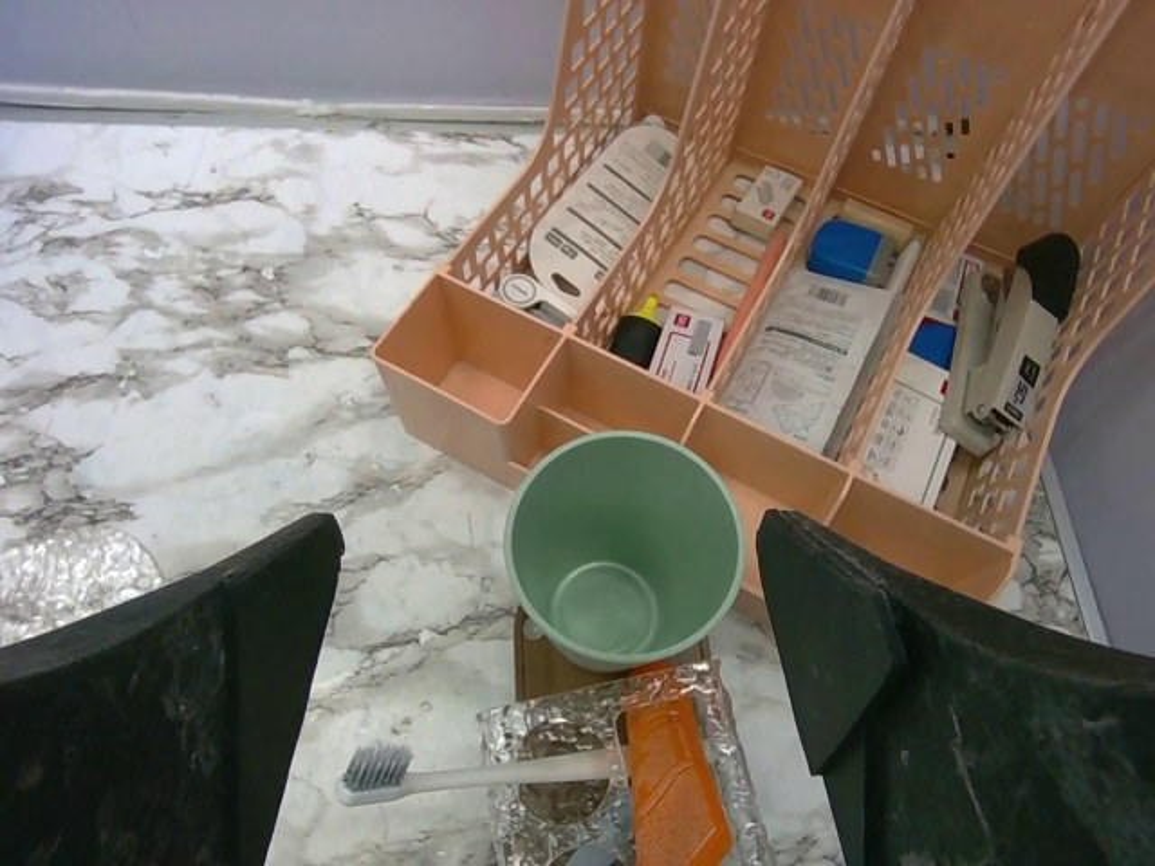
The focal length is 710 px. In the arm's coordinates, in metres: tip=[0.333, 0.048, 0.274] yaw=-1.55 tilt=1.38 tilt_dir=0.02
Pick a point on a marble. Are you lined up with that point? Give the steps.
Marble: pixel (203, 280)
Where the gripper would land if lowered straight down: (553, 635)
Error right in the image: about -0.246 m
Error up in the image: about 0.277 m
Image right, in the arm's axes = (cos(yaw), sin(yaw)) = (cos(-1.55), sin(-1.55)) = (0.021, -1.000)
Image up, in the arm's axes = (-sin(yaw), cos(yaw)) = (1.000, 0.021)
Move = error right * image right + error up * image up = -0.246 * (0.021, -1.000) + 0.277 * (1.000, 0.021) = (0.272, 0.252) m
Target = tip + move = (0.333, 0.048) + (0.272, 0.252) = (0.605, 0.300) m
Distance to move = sqrt(0.272^2 + 0.252^2) = 0.371 m
Lined up (within 0.02 m)? 0.371 >= 0.02, so no
